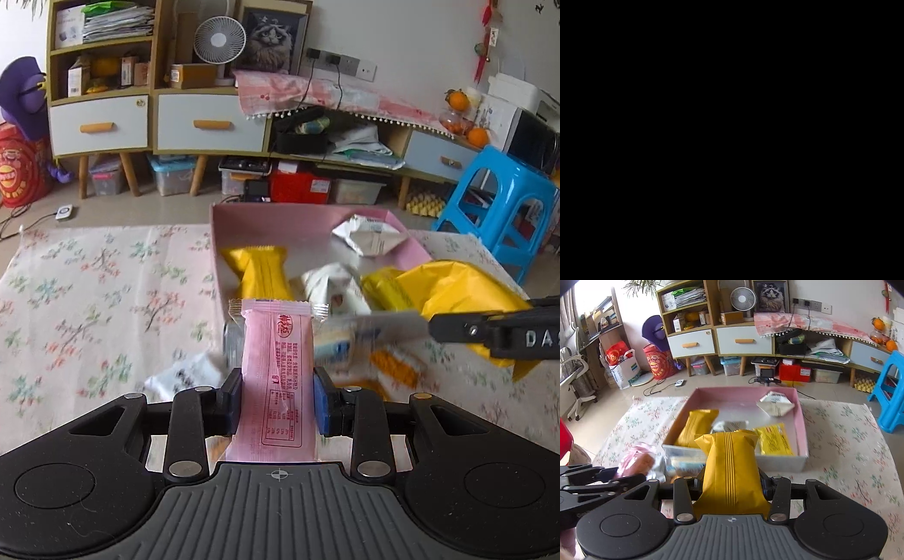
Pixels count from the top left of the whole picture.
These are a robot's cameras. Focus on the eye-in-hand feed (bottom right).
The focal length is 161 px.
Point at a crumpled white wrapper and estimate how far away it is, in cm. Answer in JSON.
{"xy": [776, 405], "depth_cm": 31.6}
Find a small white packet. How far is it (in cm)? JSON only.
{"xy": [730, 425], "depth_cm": 27.4}
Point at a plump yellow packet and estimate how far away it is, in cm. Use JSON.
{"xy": [731, 465], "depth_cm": 10.6}
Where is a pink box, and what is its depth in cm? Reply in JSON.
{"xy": [801, 426], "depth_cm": 27.3}
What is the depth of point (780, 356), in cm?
94.5
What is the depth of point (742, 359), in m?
1.063
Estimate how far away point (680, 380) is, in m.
1.230
